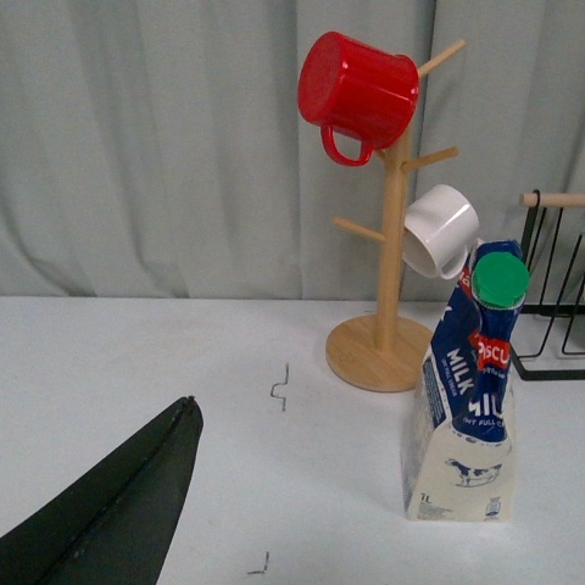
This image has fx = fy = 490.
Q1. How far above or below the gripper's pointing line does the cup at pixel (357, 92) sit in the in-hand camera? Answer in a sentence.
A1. Go 2.5 centimeters up.

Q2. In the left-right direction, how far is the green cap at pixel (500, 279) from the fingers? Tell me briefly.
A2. 7.7 centimeters right, approximately.

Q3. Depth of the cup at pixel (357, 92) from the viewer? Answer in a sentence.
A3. I'd estimate 34.7 centimeters.

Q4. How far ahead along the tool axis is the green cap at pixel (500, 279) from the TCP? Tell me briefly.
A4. About 16.1 centimeters.

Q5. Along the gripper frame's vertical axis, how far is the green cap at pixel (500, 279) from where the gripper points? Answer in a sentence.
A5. The gripper should go 5.5 centimeters down.

